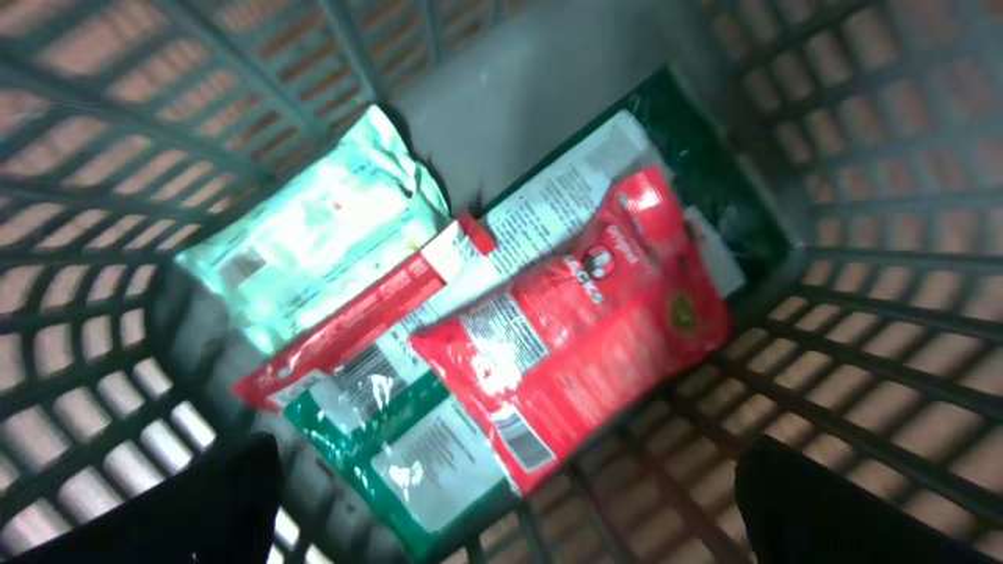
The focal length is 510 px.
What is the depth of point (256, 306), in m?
0.262
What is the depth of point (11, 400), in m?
0.188
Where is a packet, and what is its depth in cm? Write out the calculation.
Position in the image: (607, 318)
Opposite edges: (470, 414), (696, 247)
Span in pixels = √((696 − 470)² + (414 − 247)²) = 281 px
Physical span ≈ 15.7 cm
Depth = focal length × physical span / span in pixels = 510 × 15.7 / 281 = 28.5 cm
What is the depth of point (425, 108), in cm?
28.1
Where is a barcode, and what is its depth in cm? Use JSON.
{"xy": [524, 444], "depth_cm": 27.2}
